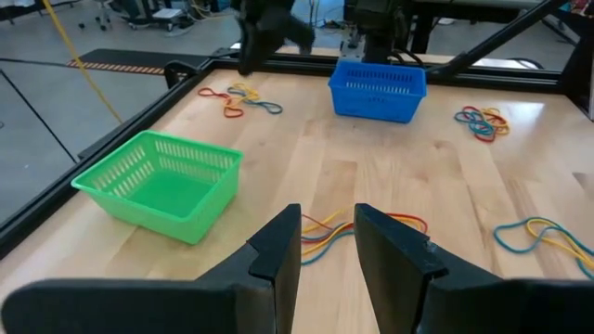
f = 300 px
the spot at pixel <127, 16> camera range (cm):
432.0
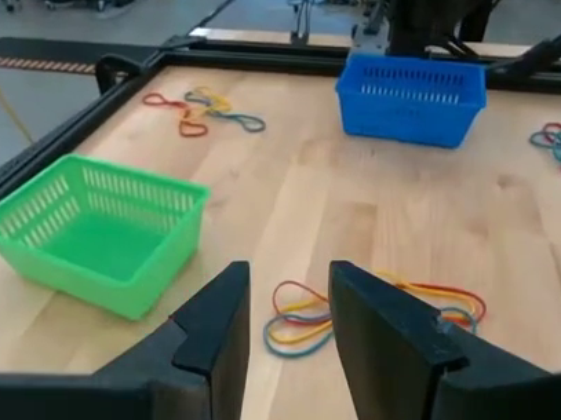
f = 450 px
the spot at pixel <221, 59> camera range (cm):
68.3
